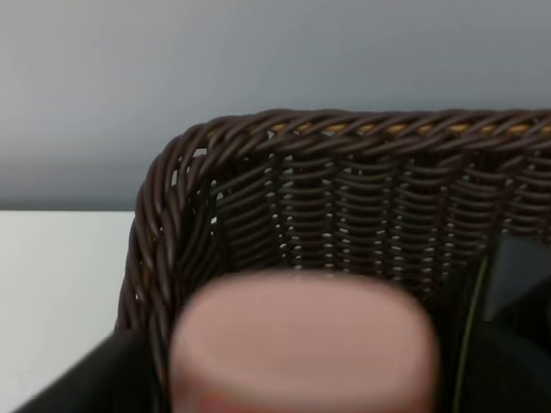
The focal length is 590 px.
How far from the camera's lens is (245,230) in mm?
218

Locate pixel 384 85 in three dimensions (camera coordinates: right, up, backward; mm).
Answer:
(46, 52, -253)

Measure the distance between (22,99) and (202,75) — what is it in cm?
7.7

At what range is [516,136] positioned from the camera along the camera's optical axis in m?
0.20

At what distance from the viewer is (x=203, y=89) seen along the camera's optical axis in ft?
0.82

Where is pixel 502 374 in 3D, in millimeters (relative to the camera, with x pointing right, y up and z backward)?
(40, -29, -104)

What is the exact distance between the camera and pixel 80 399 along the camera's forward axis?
3.61 inches

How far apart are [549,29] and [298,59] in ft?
0.32

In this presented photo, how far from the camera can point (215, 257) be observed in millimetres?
207

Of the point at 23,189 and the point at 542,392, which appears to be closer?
the point at 542,392

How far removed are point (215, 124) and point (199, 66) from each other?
0.05m

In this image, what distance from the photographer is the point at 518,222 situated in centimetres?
22.7

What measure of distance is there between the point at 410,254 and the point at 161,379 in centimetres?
12.1

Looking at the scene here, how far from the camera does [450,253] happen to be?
0.24 metres

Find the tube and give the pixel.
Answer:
(301, 348)

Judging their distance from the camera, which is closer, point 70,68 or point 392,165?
point 392,165

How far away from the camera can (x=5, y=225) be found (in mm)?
272

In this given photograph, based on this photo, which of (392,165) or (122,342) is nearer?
(122,342)
